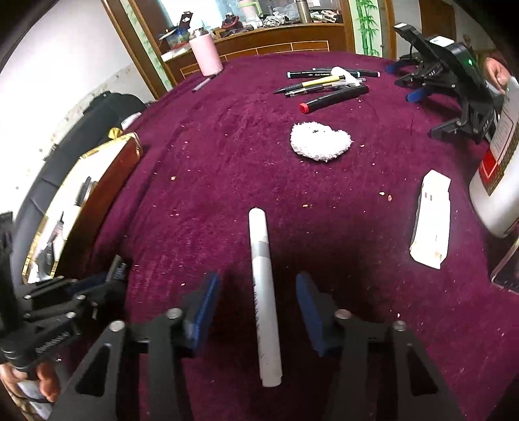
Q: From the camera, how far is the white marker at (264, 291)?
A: Approximately 11.8 cm.
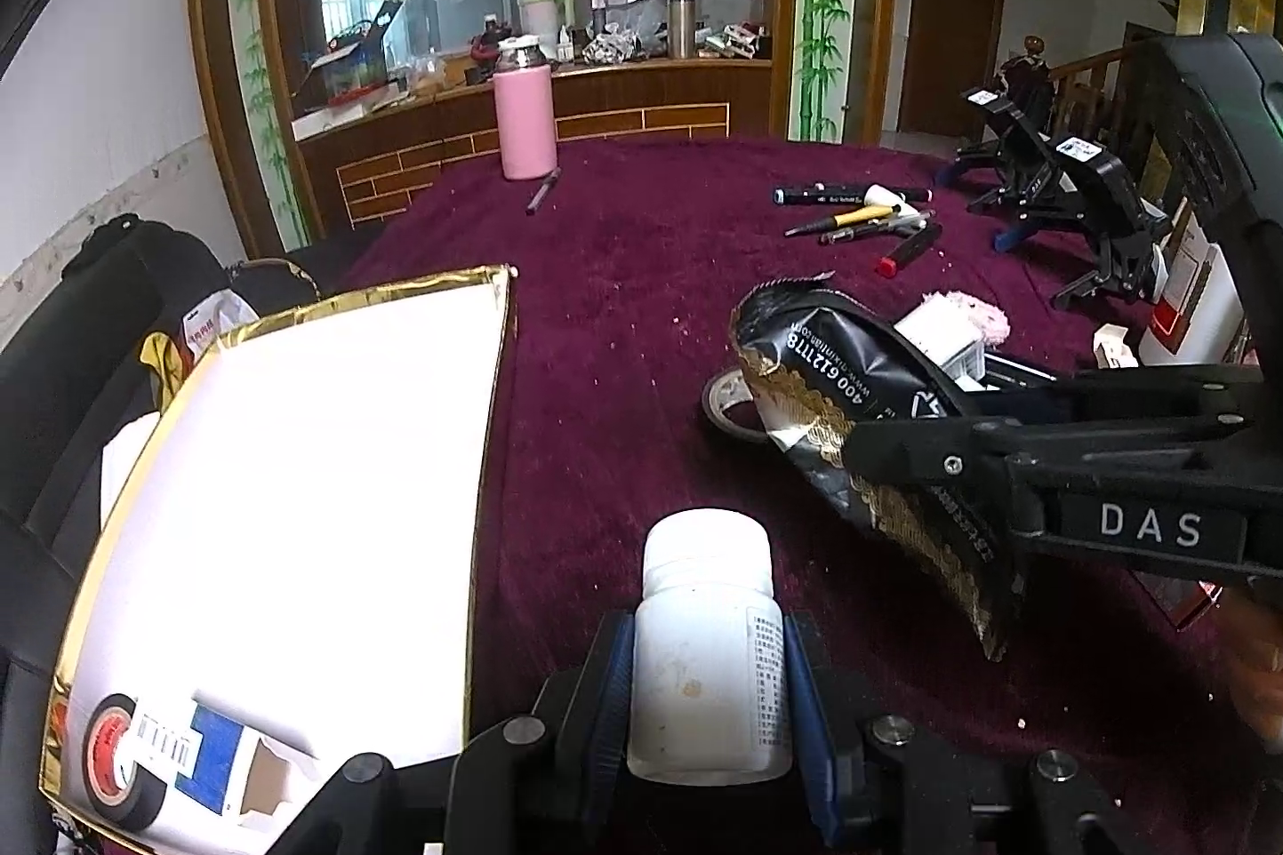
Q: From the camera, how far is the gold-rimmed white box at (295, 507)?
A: Approximately 21.0 cm.
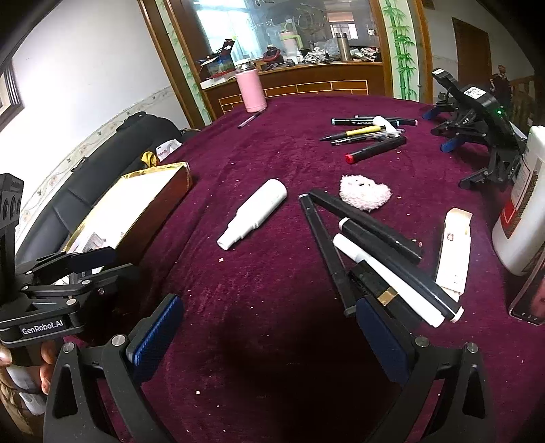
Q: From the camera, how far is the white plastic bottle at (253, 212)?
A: Approximately 22.5 cm.
